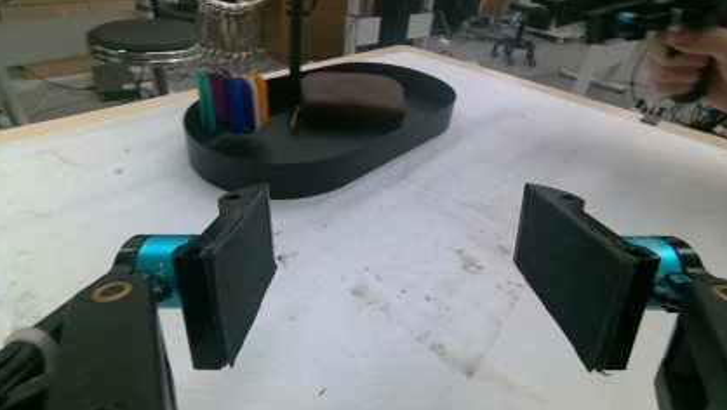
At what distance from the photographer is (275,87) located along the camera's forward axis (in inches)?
15.14

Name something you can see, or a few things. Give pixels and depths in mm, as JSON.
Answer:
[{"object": "brown zipped pouch", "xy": [353, 99], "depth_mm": 370}, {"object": "black oval tray", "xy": [280, 167], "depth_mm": 256}]

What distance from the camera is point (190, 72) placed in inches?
90.62

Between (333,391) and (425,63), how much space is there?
1.825 feet

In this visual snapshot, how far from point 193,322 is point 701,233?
371 mm

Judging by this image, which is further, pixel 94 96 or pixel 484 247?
pixel 94 96

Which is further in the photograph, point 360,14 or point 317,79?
point 360,14

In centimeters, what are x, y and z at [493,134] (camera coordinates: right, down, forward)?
(13.9, -7.6, 40.6)

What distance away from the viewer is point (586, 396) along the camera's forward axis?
0.174 metres

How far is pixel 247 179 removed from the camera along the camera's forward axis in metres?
0.262

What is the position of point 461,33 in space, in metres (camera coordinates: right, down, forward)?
(0.960, -1.673, 3.677)

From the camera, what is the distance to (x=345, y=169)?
286 millimetres

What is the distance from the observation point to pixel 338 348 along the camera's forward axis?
0.182 meters

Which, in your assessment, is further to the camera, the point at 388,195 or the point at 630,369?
the point at 388,195

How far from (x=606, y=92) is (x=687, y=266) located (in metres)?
3.208

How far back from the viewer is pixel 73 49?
4.696ft

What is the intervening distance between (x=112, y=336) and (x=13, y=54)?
5.902 ft

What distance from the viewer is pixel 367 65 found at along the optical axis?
0.464m
